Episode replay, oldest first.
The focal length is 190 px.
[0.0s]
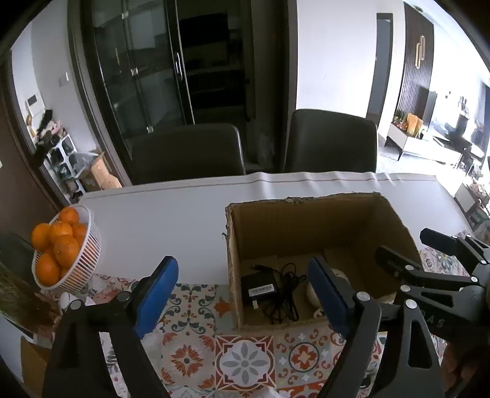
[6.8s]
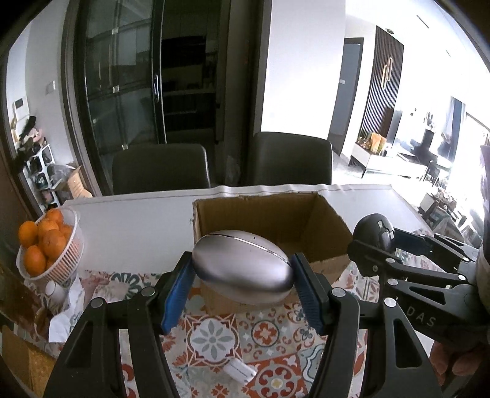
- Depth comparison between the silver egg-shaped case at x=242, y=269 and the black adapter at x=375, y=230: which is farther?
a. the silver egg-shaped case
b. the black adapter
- b
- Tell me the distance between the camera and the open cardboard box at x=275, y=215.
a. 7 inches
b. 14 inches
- b
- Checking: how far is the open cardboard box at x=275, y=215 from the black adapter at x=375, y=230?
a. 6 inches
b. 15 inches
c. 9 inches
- c
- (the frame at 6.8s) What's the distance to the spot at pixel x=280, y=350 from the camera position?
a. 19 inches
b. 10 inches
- b
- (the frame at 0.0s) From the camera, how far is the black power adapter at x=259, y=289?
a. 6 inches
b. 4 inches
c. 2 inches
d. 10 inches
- d
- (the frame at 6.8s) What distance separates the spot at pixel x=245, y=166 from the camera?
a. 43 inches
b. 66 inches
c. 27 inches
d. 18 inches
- b
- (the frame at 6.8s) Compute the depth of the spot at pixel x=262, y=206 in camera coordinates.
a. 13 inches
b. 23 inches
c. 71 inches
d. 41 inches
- a
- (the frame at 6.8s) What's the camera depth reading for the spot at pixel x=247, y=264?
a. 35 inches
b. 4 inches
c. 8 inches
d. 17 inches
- b
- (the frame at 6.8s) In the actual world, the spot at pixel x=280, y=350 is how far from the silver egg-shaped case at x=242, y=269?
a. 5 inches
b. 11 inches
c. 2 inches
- b
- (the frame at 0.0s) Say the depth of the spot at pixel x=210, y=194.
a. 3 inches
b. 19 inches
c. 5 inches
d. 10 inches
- b
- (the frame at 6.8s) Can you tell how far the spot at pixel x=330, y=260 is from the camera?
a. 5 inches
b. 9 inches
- b
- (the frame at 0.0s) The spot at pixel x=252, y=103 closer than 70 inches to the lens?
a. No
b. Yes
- b
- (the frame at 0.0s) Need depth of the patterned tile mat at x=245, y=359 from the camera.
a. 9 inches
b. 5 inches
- a
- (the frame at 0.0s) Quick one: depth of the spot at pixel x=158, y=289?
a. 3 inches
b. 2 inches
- a
